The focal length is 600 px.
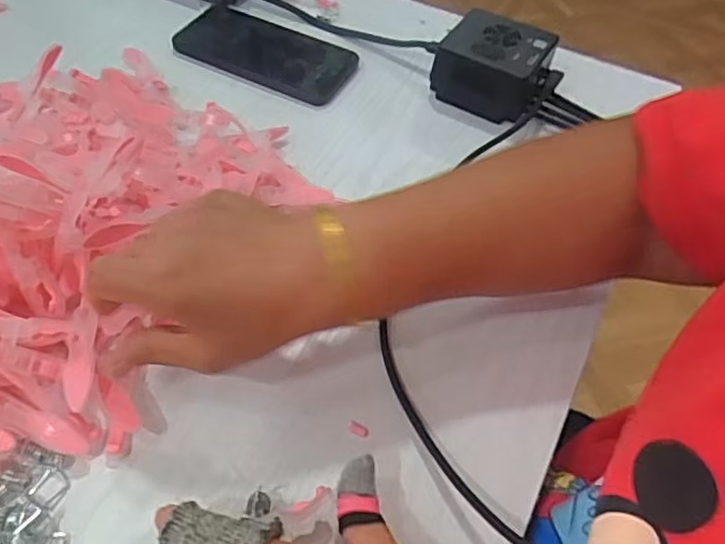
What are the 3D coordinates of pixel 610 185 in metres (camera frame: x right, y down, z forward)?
(0.120, -0.044, 0.311)

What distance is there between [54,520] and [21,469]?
3.1cm

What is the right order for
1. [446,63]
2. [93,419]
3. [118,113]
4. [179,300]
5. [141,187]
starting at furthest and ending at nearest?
[446,63]
[118,113]
[141,187]
[93,419]
[179,300]

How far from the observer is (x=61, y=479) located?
0.976 feet

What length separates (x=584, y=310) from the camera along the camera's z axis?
39.8 cm

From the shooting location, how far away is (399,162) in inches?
18.29

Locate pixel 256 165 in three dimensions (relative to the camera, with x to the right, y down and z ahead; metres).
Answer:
(-0.077, -0.077, 0.420)

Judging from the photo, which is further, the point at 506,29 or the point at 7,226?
the point at 506,29

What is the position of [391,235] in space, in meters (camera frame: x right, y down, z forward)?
(0.013, -0.018, 0.292)

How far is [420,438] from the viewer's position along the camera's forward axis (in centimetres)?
33.1

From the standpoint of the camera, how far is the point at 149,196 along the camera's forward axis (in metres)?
0.36

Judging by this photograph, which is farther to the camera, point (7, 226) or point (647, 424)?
point (7, 226)

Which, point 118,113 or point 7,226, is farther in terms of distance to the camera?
point 118,113

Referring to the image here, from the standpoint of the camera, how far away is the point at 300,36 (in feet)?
1.75

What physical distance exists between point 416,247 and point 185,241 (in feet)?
0.36

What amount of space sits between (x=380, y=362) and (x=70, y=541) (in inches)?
7.19

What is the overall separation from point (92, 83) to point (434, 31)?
340 mm

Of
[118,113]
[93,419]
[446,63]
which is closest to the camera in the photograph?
[93,419]

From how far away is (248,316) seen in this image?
26.8 cm

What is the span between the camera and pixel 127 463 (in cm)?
30.7

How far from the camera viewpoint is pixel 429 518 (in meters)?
0.31

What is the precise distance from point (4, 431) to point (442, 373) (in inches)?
9.21

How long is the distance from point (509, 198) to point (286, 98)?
25.6 cm
